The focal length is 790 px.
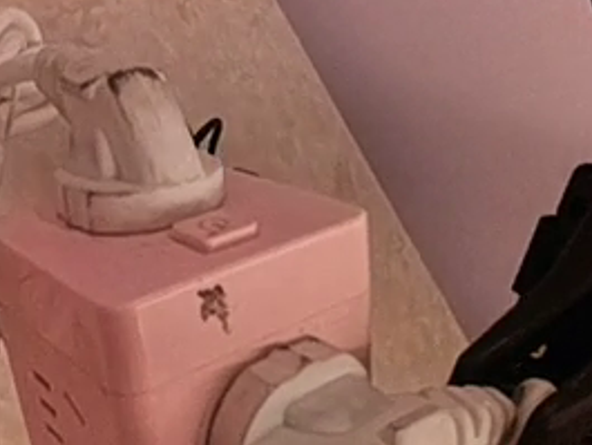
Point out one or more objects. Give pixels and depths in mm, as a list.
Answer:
- white plug (320, 425): 132 mm

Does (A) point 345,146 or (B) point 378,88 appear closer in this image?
(A) point 345,146

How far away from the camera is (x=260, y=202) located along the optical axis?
0.157 m

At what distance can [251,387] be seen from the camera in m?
0.134

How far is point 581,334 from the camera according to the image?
0.178 meters

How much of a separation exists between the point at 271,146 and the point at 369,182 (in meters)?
0.153

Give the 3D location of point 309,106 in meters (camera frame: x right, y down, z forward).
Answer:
(0.011, -0.105, 0.714)

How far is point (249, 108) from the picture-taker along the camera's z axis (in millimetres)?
625

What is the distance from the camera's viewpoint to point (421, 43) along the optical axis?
792mm

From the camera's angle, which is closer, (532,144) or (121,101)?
(121,101)

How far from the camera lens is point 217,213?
0.148 m

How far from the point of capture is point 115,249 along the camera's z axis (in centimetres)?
14.1

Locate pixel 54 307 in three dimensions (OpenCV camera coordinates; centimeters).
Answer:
(-4.3, 1.4, 13.5)

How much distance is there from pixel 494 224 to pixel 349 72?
0.223m

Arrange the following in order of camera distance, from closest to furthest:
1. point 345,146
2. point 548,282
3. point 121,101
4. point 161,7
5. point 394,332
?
point 121,101 → point 548,282 → point 161,7 → point 394,332 → point 345,146

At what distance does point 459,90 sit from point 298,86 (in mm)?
175

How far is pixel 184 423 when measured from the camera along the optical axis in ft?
0.430

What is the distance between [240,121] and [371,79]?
262 millimetres
